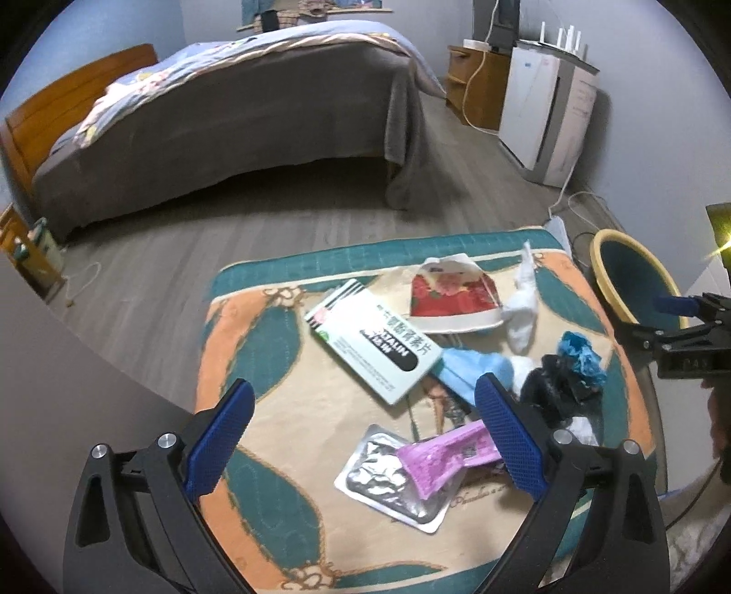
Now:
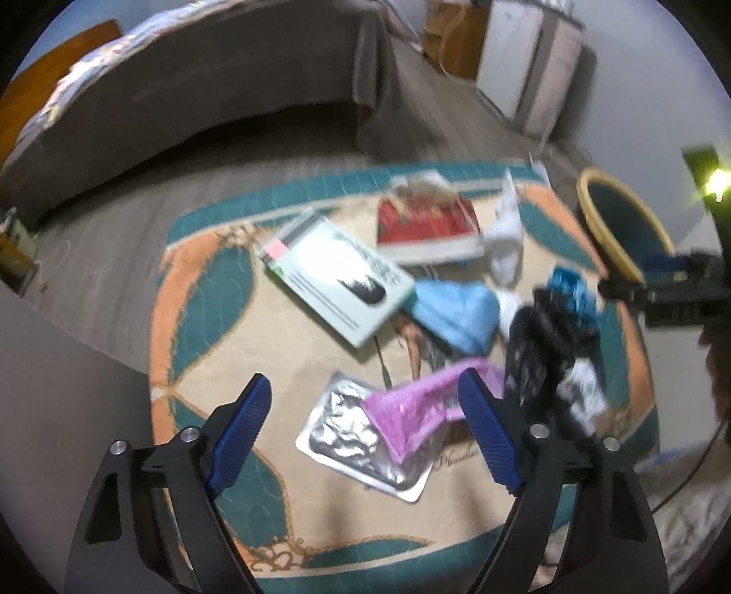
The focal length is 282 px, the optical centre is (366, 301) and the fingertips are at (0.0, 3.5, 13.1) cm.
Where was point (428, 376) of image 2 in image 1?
[450, 430]
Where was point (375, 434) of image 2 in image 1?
[404, 477]
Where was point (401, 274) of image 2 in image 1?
[431, 343]
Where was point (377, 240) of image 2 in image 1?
[411, 311]
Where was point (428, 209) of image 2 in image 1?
[456, 284]
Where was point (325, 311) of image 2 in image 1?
[365, 373]
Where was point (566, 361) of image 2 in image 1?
[564, 421]
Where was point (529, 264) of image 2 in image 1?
[542, 330]
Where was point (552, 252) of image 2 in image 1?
[563, 318]
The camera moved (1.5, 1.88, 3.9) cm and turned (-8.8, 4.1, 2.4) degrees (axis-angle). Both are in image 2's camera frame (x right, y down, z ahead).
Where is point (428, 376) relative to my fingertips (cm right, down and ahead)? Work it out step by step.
In image 1: (450, 430)
Lens distortion: too large to triangulate
Estimated depth ≈ 16.5 cm
Right of the camera ≈ 3.8 cm
Down from the camera ≈ 4.5 cm
Offset = (right, down, depth) - fingertips = (3.8, 4.5, 16.5) - (0.0, 3.5, 13.1) = (3.8, 1.0, 3.4) cm
Between the fingers? no
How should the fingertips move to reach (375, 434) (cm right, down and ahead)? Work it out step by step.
In image 1: (404, 477)
Lens distortion: too large to triangulate
Estimated depth ≈ 18.2 cm
Right of the camera ≈ 0.7 cm
Down from the camera ≈ 9.3 cm
Offset = (right, down, depth) - fingertips = (0.7, 9.3, 18.2) - (0.0, 3.5, 13.1) = (0.7, 5.8, 5.1) cm
Between the fingers? no
